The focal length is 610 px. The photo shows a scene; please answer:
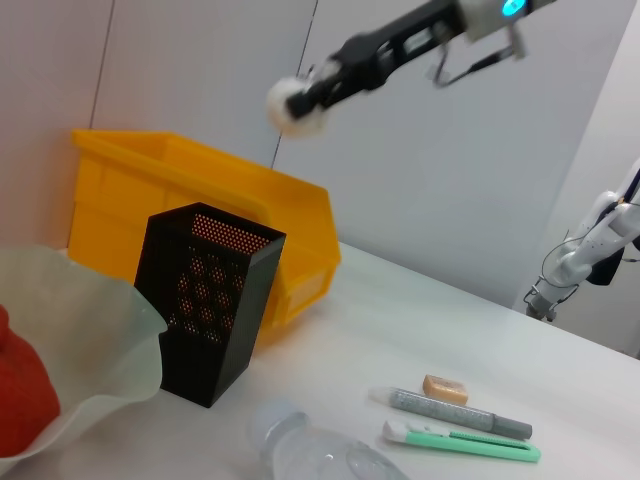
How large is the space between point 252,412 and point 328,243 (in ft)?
0.697

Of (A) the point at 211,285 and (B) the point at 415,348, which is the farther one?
(B) the point at 415,348

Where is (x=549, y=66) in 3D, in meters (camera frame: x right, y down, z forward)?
(0.304, -0.228, 0.791)

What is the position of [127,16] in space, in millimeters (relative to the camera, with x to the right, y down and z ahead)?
(-163, -199, 540)

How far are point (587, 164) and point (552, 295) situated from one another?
2.246 ft

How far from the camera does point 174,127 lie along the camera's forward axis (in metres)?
0.662

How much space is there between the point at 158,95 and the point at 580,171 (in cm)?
207.5

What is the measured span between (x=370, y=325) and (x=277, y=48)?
1.349ft

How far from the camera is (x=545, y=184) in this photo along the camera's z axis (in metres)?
0.817

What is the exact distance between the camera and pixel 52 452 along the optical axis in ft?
1.058

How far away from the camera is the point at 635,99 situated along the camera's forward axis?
2.239 meters

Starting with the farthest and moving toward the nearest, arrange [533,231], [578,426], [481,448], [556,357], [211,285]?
1. [533,231]
2. [556,357]
3. [578,426]
4. [481,448]
5. [211,285]

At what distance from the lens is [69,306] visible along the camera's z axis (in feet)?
1.326

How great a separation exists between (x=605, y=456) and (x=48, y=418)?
0.423m

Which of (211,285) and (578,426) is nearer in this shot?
(211,285)

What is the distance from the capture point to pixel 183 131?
68.1cm

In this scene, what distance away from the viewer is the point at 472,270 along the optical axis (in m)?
0.862

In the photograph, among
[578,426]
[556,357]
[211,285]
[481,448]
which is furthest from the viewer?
[556,357]

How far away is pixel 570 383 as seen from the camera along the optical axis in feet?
2.035

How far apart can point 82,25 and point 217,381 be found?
1.017ft

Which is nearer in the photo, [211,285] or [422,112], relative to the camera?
[211,285]

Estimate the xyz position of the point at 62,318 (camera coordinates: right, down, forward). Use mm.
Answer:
(-164, 49, 401)

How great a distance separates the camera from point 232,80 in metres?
0.741
